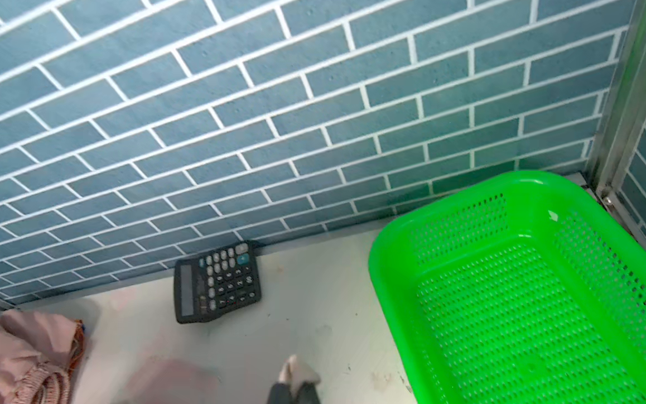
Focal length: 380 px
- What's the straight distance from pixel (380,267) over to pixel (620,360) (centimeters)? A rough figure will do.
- around 28 centimeters
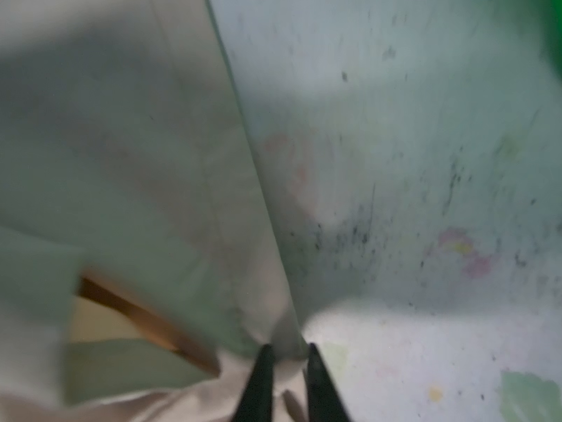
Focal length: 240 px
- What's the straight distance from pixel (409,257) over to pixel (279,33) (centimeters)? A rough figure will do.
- around 12 centimeters
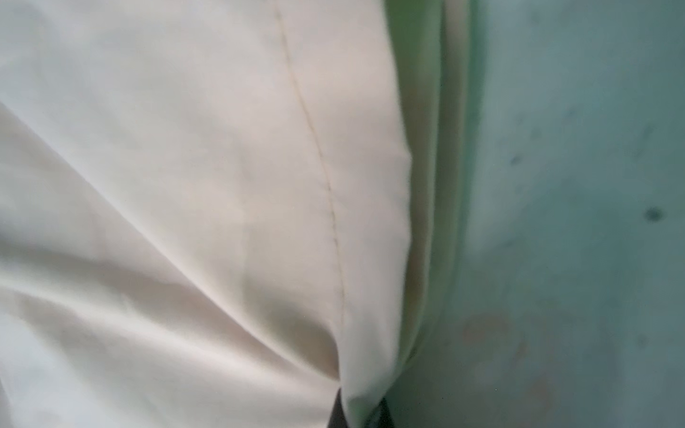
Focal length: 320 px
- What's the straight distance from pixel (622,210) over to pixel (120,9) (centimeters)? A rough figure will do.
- around 13 centimeters
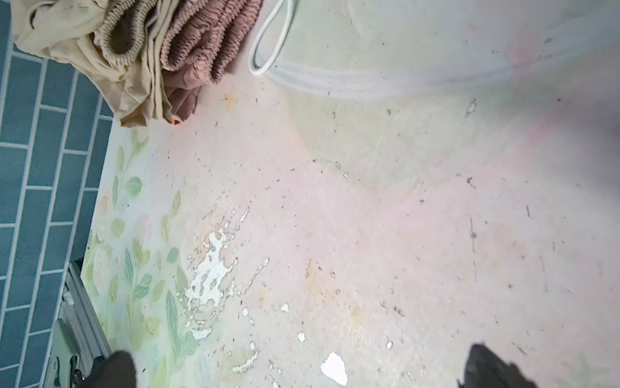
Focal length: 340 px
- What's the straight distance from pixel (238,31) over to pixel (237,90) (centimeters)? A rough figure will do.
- around 5 centimeters
